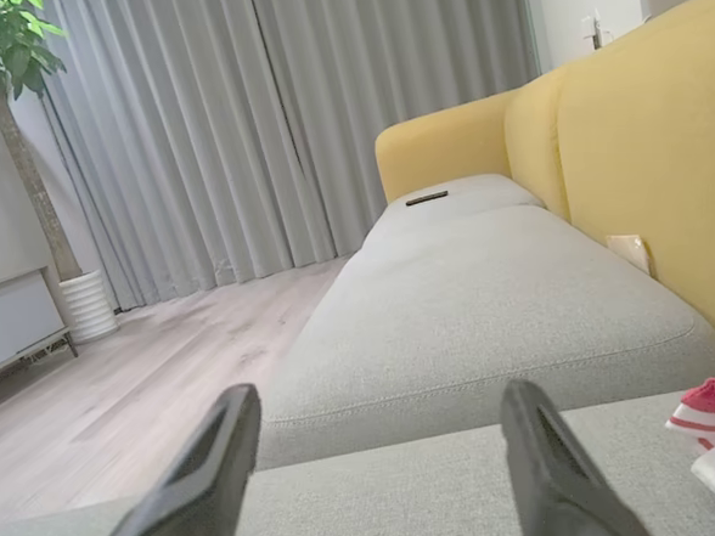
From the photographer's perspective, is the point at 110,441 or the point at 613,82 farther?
the point at 110,441

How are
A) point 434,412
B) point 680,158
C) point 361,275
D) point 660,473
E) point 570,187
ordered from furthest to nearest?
point 570,187
point 361,275
point 680,158
point 434,412
point 660,473

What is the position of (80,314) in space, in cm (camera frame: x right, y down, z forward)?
(-152.6, 25.9, 334.0)

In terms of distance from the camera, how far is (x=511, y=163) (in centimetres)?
259.7

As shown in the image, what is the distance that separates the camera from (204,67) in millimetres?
3822

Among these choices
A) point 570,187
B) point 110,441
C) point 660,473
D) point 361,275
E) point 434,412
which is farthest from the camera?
point 110,441

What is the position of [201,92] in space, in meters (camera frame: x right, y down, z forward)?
(-0.949, -1.052, 3.860)

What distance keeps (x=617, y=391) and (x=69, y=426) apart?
1899mm

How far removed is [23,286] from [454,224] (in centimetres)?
228.2

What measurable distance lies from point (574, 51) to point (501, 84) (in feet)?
3.410

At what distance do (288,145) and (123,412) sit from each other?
2256mm

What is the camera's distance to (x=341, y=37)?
3679 mm

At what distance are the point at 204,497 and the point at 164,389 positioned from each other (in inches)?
85.52

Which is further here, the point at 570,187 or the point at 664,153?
the point at 570,187

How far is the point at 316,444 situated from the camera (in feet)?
2.161

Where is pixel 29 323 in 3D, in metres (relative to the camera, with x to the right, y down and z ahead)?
(-1.537, 0.265, 2.833)

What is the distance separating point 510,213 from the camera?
4.863ft

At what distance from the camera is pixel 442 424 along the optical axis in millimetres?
633

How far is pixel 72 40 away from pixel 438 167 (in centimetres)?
252.0

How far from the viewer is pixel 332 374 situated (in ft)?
2.370

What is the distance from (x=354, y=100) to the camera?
3.743 metres

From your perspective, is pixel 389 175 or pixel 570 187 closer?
pixel 570 187

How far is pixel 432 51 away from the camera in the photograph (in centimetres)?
362.9
